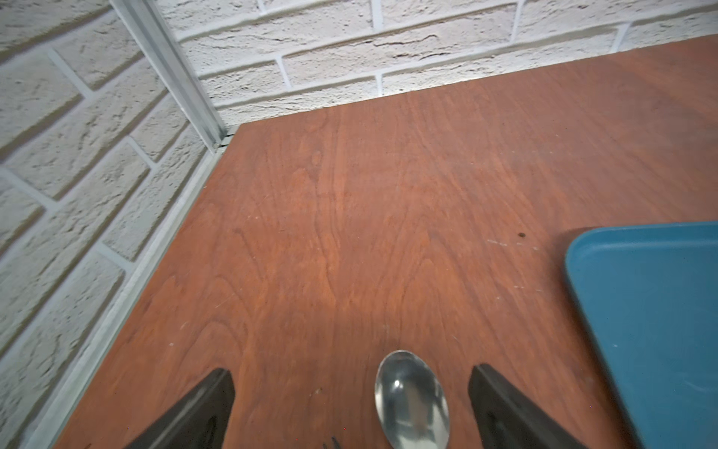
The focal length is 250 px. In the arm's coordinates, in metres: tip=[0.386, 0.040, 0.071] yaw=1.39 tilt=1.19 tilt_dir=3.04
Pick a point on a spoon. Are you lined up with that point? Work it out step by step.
Spoon: at (412, 409)
Going straight down, the gripper lands at: (372, 393)
Error right in the picture ≈ 0.020 m
Error up in the picture ≈ -0.008 m
Picture right, in the arm's axes = (cos(yaw), sin(yaw)) = (cos(1.39), sin(1.39)) = (0.180, 0.984)
Picture up, in the arm's axes = (-sin(yaw), cos(yaw)) = (-0.984, 0.180)
Move = error right × picture right + error up × picture up = 0.020 × (0.180, 0.984) + (-0.008) × (-0.984, 0.180) = (0.011, 0.018) m
Goal = tip + move = (0.386, 0.040) + (0.011, 0.018) = (0.397, 0.058) m
Length of the move = √(0.011² + 0.018²) = 0.021 m
Lined up (within 0.02 m)? 0.021 ≥ 0.02, so no
